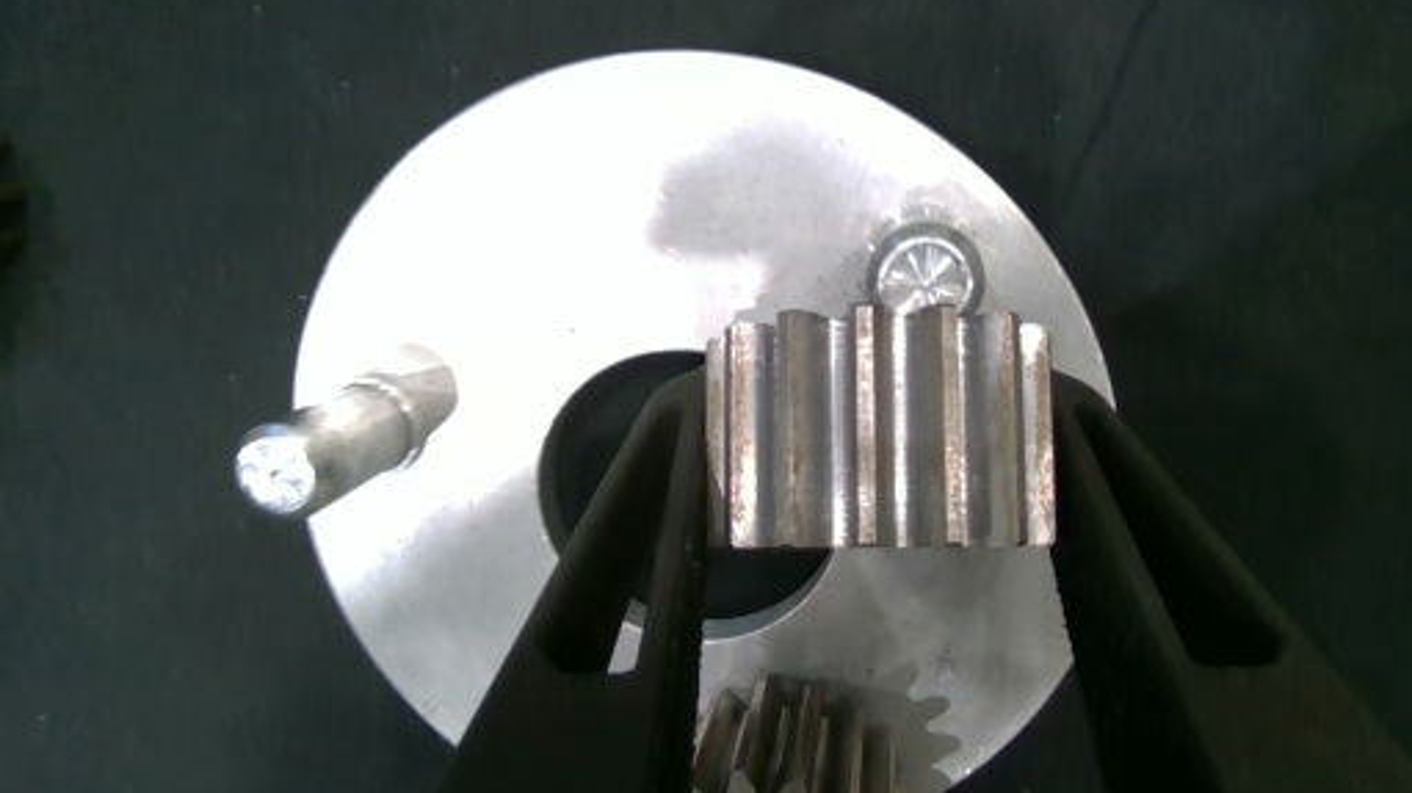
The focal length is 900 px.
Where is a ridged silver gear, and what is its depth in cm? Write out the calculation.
Pixel: (874, 407)
Edge pixels: (708, 425), (1048, 425)
Span in pixels = 1048 - 708 = 340 px
True span: about 3.8 cm
Depth = focal length * true span / span in pixels = 900 * 3.8 / 340 = 10.1 cm
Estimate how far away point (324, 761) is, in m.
0.18
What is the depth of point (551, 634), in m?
0.08
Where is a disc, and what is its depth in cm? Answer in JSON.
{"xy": [667, 192], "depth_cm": 13.4}
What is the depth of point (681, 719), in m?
0.08
